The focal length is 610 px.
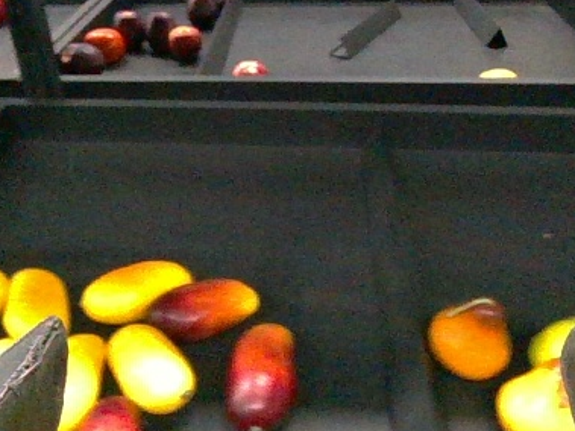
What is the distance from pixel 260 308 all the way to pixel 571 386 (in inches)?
23.61

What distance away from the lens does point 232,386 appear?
0.548m

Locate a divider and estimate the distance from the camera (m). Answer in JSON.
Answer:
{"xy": [395, 336], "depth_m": 0.612}

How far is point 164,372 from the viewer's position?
55.0 cm

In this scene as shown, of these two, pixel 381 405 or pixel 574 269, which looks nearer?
pixel 381 405

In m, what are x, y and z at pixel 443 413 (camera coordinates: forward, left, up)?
(0.562, -0.143, -0.182)

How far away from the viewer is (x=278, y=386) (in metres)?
0.547

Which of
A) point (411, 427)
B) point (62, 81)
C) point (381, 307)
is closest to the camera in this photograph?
point (411, 427)

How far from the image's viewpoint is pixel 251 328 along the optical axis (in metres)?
0.661

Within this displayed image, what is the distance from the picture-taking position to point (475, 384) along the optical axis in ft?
1.928

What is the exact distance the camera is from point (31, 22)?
95.6 centimetres

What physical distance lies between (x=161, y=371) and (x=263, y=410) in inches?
3.94

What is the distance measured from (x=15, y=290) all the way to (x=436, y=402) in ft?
1.508

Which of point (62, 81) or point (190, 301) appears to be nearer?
point (190, 301)

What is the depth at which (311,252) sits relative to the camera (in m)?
0.775

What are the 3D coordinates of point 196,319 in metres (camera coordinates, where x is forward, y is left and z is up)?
(0.627, 0.095, -0.108)

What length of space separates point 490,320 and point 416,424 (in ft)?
0.468

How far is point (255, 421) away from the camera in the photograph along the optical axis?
52.9cm
